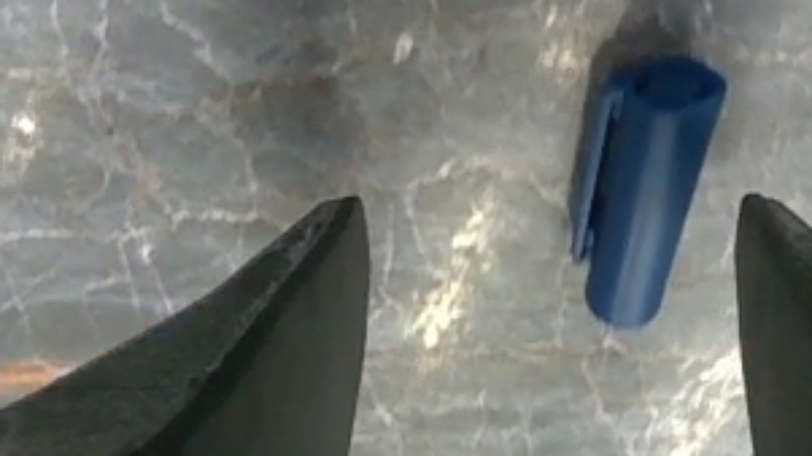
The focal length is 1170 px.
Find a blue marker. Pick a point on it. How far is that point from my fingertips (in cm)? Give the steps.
Where the fingertips would meet: at (551, 231), depth ≈ 14.9 cm
Blue marker: at (654, 114), depth ≈ 14.3 cm
Ahead = object depth - fingertip depth = 14.3 - 14.9 = -0.6 cm
Right of the fingertips ≈ 1.3 cm
Down from the fingertips ≈ -1.5 cm
Total distance = √(ahead² + right² + down²) = √((-0.6)² + 1.3² + (-1.5)²) = 2.1 cm
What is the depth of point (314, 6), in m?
0.139
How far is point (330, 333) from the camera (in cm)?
10.9
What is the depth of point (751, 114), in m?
0.156
